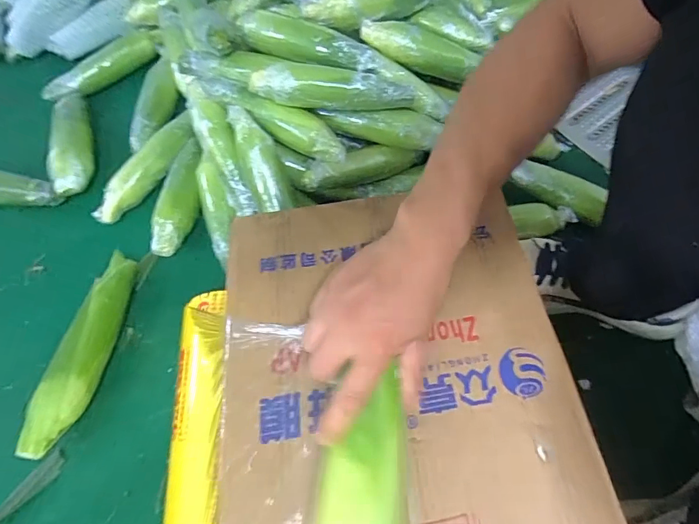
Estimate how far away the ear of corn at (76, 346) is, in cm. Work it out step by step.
Opposite edges: (134, 259), (29, 459)
True size ≈ 29.1 cm
Size in pixels = sqrt((134 - 29)^2 + (459 - 259)^2) = 226 px
Focal length ≈ 410 px
Depth = focal length * true size / size in pixels = 410 * 29.1 / 226 = 52.8 cm
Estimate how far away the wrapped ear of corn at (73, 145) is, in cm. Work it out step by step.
Opposite edges: (71, 94), (70, 197)
True size ≈ 17.4 cm
Size in pixels = sqrt((71 - 70)^2 + (197 - 94)^2) = 103 px
Depth = focal length * true size / size in pixels = 410 * 17.4 / 103 = 69.3 cm
